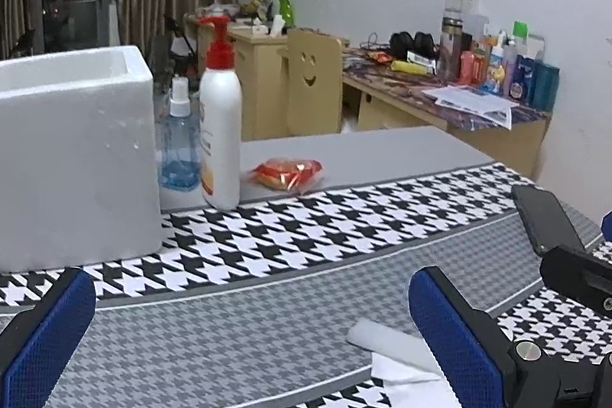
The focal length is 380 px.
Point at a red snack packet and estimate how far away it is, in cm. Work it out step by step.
Position in the image: (297, 176)
Endpoints: (248, 174), (318, 177)
Size in pixels = √((318 − 248)² + (177 − 174)²) = 70 px
Actual size ≈ 8.3 cm
Depth = focal length × actual size / size in pixels = 380 × 8.3 / 70 = 45.1 cm
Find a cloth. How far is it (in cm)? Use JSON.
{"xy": [424, 404], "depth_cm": 18.5}
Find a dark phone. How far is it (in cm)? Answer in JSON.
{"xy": [548, 223], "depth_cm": 35.1}
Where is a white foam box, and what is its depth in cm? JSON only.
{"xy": [50, 139], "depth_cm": 25.0}
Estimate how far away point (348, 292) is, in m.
0.29
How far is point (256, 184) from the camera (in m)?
0.46
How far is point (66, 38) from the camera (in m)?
3.39
